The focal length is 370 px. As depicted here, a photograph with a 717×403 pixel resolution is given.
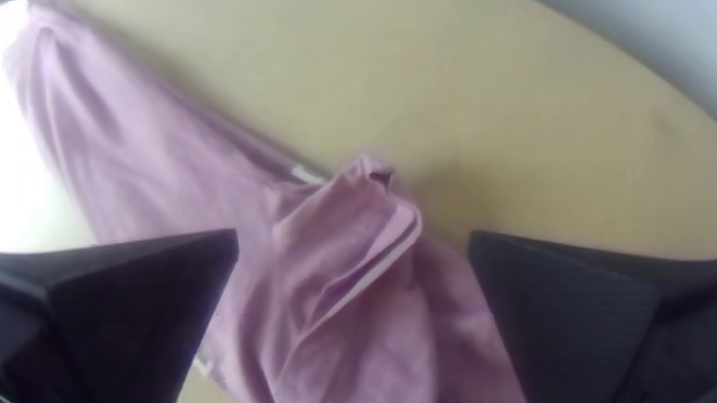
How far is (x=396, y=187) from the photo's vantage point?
20.8 cm

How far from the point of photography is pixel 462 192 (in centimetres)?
21.4

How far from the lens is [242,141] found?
0.233 metres

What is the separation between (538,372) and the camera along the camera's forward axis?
7.4 cm

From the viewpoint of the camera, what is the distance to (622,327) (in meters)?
0.049

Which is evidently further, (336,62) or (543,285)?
(336,62)

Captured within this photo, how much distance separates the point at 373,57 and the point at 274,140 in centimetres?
8.5

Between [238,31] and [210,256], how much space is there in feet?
0.716

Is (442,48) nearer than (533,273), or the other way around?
(533,273)

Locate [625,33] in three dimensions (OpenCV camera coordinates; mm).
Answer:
(284, -164, 287)

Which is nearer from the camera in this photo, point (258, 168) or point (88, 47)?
point (258, 168)

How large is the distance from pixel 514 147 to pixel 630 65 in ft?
0.424

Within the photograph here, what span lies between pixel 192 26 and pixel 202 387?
0.887 ft

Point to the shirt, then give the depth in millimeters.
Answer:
(356,332), 196 millimeters

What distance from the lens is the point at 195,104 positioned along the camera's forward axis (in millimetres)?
242

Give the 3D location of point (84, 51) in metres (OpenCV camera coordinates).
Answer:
(-0.270, -0.135, 0.269)

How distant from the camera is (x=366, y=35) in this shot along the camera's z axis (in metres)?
0.238

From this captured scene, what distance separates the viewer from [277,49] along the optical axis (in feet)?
0.798
